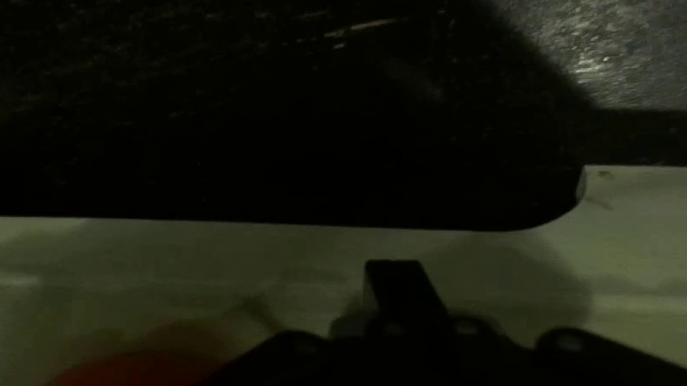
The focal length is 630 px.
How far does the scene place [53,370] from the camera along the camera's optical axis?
20.5 centimetres

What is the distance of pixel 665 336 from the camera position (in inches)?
7.86

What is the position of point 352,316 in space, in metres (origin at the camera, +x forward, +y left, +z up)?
(0.192, -0.002, -0.038)

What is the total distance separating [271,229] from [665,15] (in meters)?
0.158

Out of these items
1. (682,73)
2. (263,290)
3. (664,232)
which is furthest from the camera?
(682,73)

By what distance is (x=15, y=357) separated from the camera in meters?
0.202

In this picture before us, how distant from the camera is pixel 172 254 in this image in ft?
0.660

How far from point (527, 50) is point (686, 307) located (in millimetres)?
104

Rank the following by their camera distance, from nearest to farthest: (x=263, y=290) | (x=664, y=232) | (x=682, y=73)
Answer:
(x=263, y=290)
(x=664, y=232)
(x=682, y=73)

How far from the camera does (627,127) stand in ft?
0.854

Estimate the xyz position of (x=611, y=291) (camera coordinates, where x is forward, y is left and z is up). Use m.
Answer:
(0.197, -0.080, -0.030)

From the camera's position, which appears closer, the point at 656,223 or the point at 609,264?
the point at 609,264

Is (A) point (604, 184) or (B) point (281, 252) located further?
(A) point (604, 184)

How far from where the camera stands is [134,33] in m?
0.236

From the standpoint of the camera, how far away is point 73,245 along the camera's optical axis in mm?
203

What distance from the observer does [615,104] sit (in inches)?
10.04

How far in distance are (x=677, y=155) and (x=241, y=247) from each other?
17.9 centimetres

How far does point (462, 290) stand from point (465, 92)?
90mm

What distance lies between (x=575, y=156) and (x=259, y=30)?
13.6cm

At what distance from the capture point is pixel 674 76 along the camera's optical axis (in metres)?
0.250

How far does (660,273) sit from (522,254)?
0.134ft

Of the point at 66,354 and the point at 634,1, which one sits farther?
the point at 634,1

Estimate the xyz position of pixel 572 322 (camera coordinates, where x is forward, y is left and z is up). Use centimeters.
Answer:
(19.6, -6.8, -3.9)
